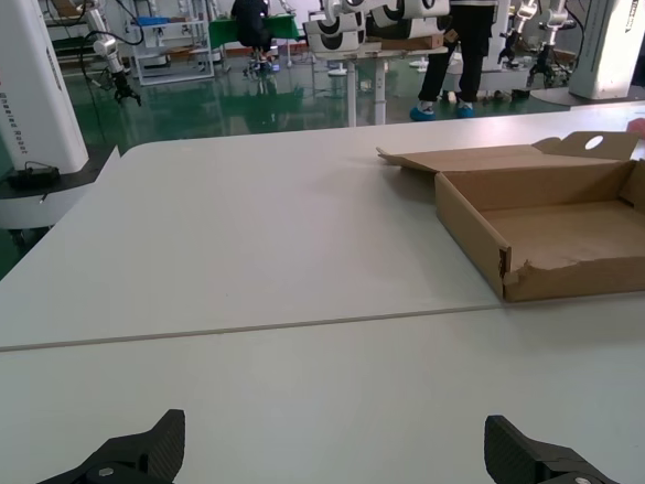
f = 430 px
### Tell me the distance from the viewpoint to the point at 593,158. Round it. Spell it out.
Fifty-six centimetres

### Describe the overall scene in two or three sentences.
A pale work surface fills most of the view, with an open cardboard box on its right side and two black gripper parts at the bottom edge. Behind it is a workshop or lab with robot arms, a shiny green floor and a metal rack. Two people are partly visible in the background.

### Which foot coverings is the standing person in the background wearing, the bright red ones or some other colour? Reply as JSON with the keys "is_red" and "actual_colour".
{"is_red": false, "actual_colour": "blue"}

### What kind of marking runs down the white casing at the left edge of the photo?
Dark vertical lettering

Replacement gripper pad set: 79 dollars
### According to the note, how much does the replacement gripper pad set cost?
79 dollars

### Give the depth of the table at pixel 236,229 relative to the camera. Round it. Spell it out.
Fifty-three centimetres

### What's the distance to the point at 197,459 from the camera position? Round it. Spell it out.
Twenty-seven centimetres

### Which of the point at 131,18 and the point at 210,189 is at the greater distance from the camera?
The point at 131,18

